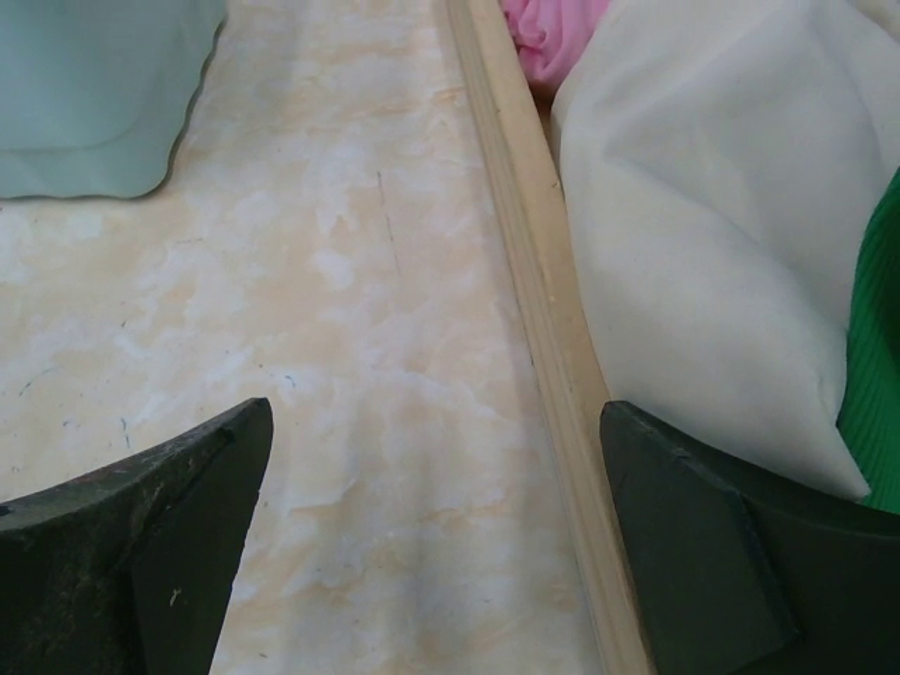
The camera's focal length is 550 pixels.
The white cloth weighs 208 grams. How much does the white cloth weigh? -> 208 grams
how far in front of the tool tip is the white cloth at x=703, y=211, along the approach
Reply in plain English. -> Roughly 0.040 meters ahead of the tips.
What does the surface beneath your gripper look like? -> It is a cream and beige surface with a marbled pattern and a few dark marks.
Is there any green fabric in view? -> Yes, at the right edge.
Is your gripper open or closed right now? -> It is open.
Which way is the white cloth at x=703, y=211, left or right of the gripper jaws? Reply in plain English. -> Right, judging by the image.
